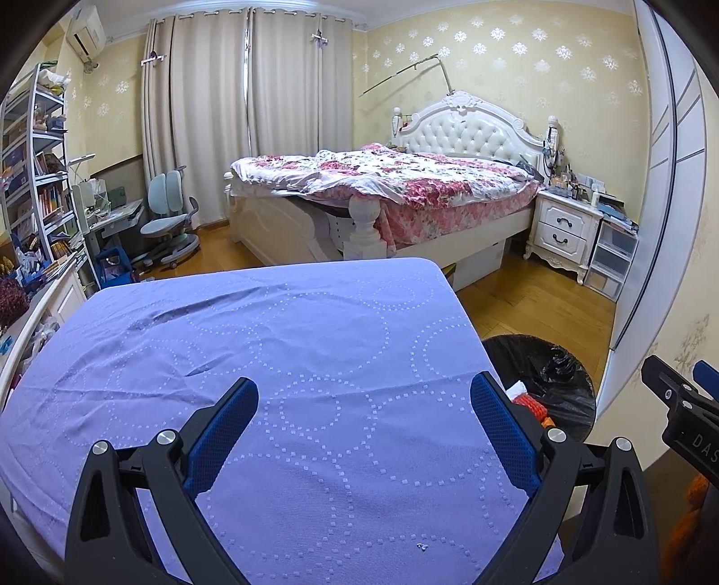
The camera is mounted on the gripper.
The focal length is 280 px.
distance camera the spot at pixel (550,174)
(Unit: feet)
The spot at pixel (550,174) has a depth from the camera of 5.5 feet.
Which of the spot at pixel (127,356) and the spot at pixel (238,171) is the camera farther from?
Checking the spot at pixel (127,356) against the spot at pixel (238,171), the farther from the camera turns out to be the spot at pixel (238,171).
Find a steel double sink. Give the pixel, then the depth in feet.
I can't answer that: there isn't a steel double sink in the photo.
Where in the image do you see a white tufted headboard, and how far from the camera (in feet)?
(468,131), 6.9 feet
